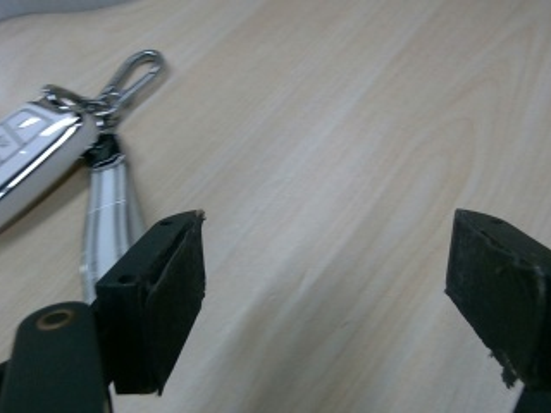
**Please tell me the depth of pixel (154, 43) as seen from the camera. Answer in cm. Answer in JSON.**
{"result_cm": 20.4}

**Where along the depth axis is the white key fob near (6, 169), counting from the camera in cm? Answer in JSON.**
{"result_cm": 14.9}

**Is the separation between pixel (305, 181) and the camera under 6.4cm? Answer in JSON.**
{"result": false}

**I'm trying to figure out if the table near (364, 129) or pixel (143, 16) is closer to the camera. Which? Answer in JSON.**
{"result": "table near (364, 129)"}

